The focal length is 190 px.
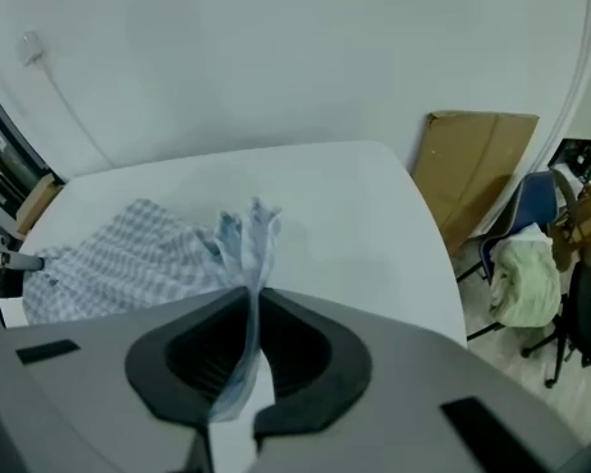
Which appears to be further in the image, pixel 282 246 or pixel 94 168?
pixel 94 168

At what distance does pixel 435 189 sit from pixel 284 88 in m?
0.661

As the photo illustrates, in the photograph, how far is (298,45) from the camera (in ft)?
0.912

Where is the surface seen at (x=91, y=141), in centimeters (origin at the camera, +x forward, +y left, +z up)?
(36.9, 67.7, 28.8)

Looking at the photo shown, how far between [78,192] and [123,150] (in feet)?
0.887

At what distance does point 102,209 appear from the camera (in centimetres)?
35.1

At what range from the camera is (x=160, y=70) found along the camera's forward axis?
264mm

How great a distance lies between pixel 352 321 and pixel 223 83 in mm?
482

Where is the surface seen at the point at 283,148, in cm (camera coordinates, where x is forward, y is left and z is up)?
(36.1, 2.1, 17.5)

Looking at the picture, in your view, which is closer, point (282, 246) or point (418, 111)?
point (282, 246)

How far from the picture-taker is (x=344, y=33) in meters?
0.263

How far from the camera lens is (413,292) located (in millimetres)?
213

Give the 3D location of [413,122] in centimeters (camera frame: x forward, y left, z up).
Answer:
(45.3, -34.7, 29.8)

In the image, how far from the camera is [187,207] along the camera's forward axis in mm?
316

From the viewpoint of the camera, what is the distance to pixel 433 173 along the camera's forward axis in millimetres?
601

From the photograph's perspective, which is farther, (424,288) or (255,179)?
(255,179)

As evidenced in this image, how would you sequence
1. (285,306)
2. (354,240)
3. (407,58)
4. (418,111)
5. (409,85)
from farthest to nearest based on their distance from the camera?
(418,111), (409,85), (407,58), (354,240), (285,306)

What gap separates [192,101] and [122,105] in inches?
8.63

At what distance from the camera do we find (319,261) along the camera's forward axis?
24.4 centimetres

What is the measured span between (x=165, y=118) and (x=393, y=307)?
607mm

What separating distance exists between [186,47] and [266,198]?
1.232ft

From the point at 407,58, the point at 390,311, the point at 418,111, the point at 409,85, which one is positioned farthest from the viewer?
the point at 418,111

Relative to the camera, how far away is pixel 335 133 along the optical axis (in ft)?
1.554
